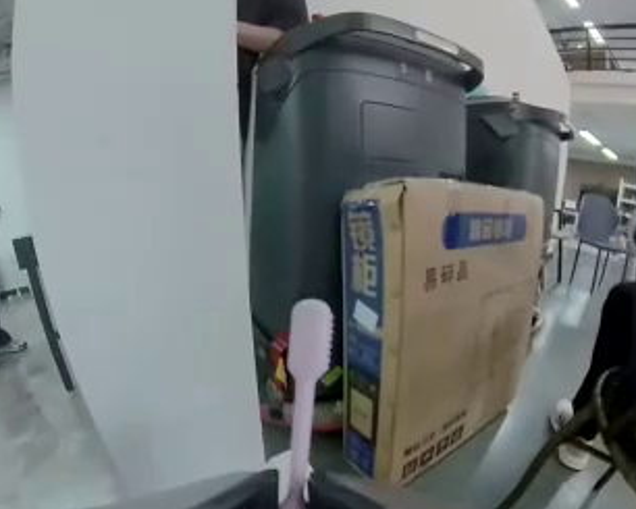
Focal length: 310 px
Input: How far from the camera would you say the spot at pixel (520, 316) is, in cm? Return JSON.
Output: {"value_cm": 82.9}
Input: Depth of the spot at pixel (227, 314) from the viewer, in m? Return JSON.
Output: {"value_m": 0.400}
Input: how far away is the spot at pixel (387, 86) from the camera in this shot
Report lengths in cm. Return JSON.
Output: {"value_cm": 66.9}
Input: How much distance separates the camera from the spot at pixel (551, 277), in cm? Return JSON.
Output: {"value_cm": 262.4}
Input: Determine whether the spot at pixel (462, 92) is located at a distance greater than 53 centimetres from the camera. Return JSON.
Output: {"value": true}
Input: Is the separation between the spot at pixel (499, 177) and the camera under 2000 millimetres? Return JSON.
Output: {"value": true}
